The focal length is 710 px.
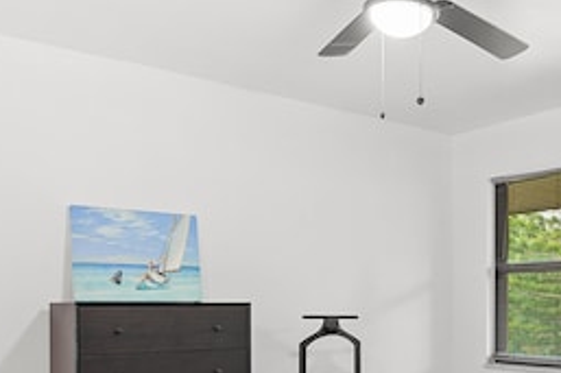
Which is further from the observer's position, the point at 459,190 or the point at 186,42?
the point at 459,190

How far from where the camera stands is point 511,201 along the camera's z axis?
4812mm

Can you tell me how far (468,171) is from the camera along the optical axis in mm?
5026

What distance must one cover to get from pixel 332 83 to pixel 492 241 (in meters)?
1.66

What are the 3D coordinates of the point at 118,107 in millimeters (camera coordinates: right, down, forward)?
(-798, -387, 3990)

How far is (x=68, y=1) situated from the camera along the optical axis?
3257 mm

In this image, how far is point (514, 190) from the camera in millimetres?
4799

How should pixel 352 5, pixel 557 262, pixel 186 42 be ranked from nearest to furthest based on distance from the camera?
pixel 352 5
pixel 186 42
pixel 557 262

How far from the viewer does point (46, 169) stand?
3782 mm

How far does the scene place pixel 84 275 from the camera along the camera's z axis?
12.1 feet

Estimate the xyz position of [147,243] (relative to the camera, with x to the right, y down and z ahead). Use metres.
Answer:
(-0.66, 0.31, 3.89)

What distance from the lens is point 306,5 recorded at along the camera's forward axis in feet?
10.2

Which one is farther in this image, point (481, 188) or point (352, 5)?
point (481, 188)

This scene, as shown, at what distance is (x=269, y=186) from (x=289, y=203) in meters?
0.16

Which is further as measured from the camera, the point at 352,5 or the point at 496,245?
the point at 496,245

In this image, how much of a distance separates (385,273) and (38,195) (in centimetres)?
214

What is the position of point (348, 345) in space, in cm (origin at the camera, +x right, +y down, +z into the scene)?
(44, 103, 453)

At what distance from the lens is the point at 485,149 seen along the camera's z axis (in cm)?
490

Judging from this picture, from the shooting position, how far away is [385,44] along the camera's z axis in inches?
137

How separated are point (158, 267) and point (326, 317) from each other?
97 cm

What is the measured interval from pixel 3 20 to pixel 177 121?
0.95m

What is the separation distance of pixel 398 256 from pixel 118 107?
199 centimetres

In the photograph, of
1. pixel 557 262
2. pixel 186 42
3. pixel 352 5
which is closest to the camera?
pixel 352 5
